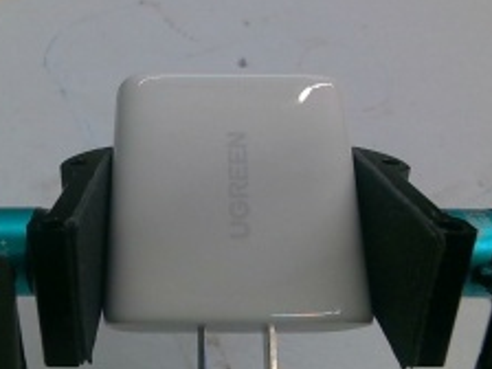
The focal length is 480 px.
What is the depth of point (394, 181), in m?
0.087
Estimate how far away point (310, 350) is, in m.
0.169
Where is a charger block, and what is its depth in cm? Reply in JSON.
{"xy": [236, 258], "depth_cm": 8.9}
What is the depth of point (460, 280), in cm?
7.1
